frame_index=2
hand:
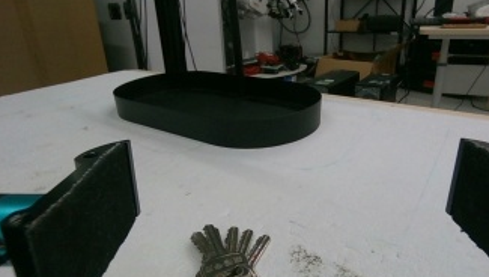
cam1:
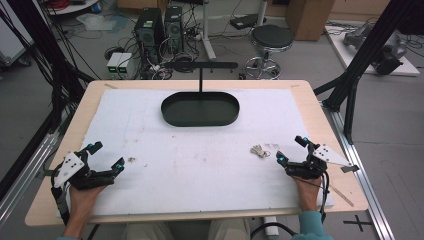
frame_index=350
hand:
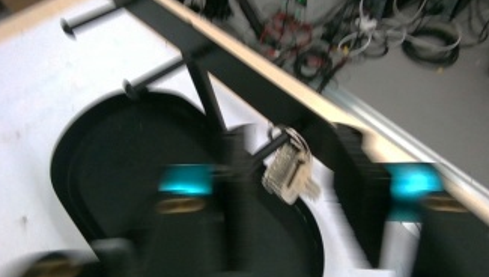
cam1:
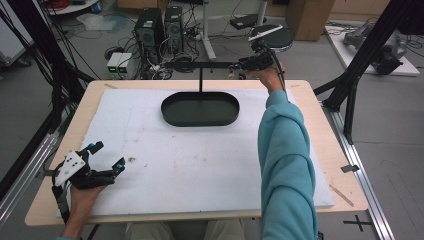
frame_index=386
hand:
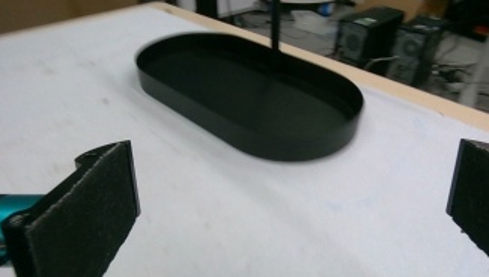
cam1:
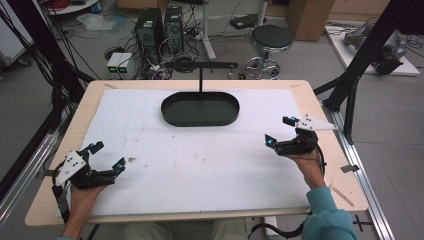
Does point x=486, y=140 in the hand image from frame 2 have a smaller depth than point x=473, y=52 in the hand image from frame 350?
Yep.
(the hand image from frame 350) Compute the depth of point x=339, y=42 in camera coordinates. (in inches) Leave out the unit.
52.4
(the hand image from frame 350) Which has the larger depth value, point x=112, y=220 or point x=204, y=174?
point x=112, y=220
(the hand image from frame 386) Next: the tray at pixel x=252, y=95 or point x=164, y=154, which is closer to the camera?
point x=164, y=154
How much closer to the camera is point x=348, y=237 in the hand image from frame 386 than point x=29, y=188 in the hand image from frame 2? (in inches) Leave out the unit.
1.8
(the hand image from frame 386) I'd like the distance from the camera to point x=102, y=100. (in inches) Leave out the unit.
15.0
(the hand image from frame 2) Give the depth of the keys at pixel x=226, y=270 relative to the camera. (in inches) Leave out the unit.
6.5
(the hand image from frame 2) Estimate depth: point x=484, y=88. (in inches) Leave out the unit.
63.0
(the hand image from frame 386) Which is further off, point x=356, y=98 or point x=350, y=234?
point x=356, y=98
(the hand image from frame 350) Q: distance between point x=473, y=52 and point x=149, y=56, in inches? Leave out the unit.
54.3
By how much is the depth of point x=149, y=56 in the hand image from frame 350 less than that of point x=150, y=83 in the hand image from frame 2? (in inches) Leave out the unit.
3.5
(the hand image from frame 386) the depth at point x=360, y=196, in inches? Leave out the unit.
10.3
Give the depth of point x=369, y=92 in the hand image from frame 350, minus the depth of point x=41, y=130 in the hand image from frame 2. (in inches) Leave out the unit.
31.9
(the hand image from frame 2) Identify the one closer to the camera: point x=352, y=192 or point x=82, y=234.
point x=82, y=234
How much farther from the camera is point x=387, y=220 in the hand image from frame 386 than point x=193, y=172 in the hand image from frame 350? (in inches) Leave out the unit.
6.3
